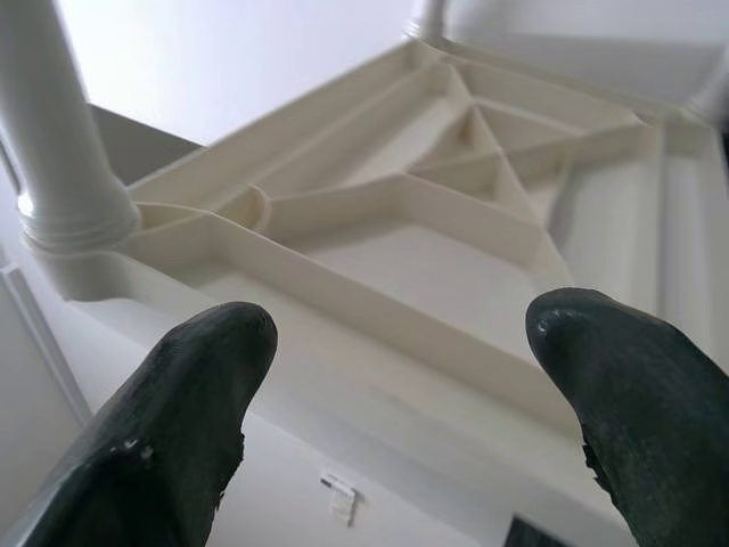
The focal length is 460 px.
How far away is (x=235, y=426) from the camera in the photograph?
3.19 inches

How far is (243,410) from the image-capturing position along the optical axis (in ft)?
0.286

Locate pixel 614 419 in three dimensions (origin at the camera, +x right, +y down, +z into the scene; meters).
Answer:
(0.040, 0.024, 0.073)

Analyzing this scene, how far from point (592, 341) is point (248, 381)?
62mm

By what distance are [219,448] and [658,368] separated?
68 millimetres

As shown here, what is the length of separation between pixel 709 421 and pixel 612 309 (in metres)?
0.026

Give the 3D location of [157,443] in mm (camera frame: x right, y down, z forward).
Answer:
(-26, 23, 59)

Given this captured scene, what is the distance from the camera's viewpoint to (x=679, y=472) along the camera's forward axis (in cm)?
6.1

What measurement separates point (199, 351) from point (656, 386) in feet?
0.222

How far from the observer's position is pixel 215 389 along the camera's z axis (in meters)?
0.072

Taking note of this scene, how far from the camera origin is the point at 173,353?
0.233 feet

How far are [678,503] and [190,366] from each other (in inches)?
2.78

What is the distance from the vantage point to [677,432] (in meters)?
0.061

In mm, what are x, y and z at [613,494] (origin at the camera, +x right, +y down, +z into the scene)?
(42, 39, 78)

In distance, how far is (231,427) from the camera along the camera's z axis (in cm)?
7.9

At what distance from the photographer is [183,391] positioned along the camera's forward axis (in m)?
0.065

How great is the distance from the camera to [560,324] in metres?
0.087

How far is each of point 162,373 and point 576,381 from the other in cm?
7.0
